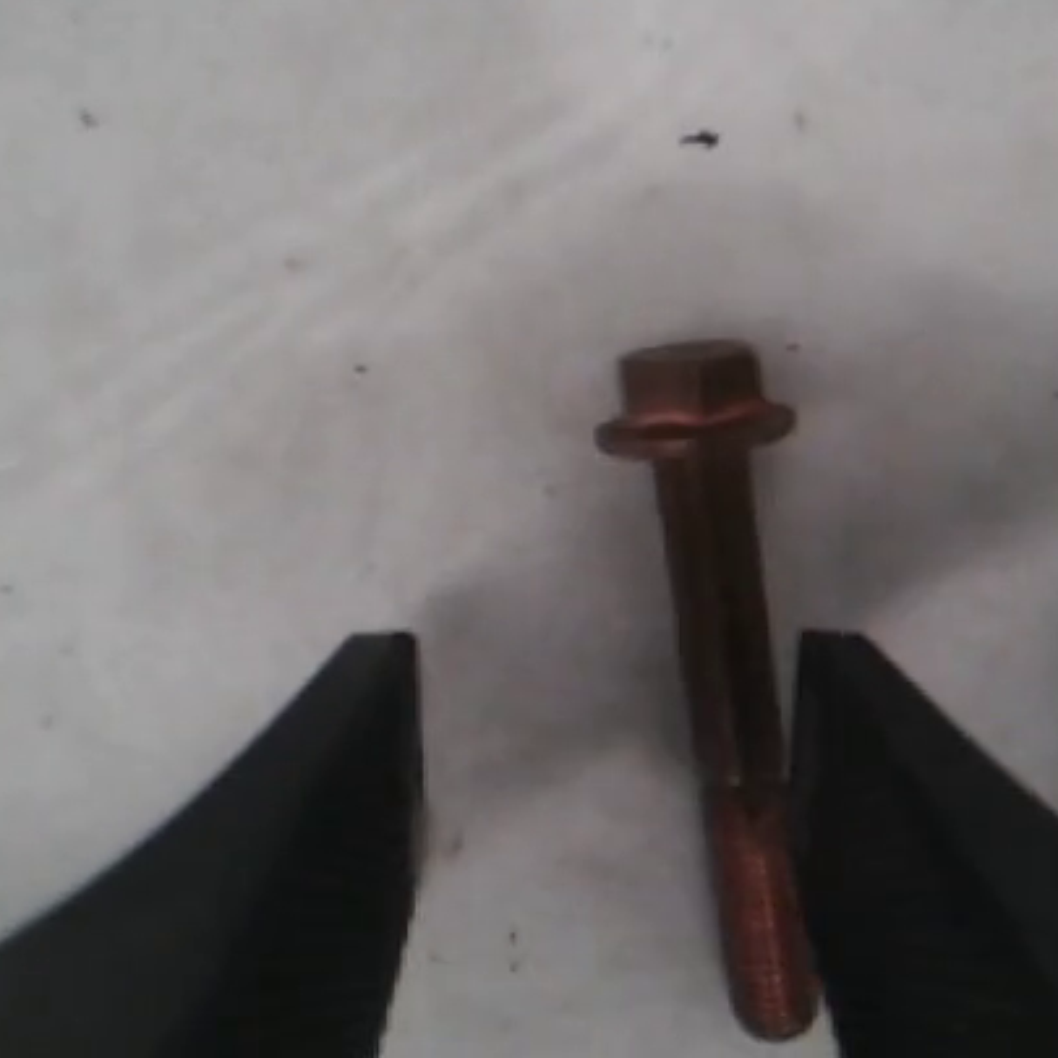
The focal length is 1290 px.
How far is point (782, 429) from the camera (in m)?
0.136
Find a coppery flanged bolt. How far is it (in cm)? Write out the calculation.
Location: (711, 591)
Edges: (691, 344), (717, 920)
Span in the image = √((717 - 691)² + (920 - 344)²) = 577 px
True span ≈ 6.3 cm
Distance = focal length × true span / span in the image = 1290 × 6.3 / 577 = 14.1 cm
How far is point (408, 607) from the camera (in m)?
0.138
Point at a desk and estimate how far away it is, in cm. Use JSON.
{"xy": [152, 197], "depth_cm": 13.2}
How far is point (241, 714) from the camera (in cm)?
13.6
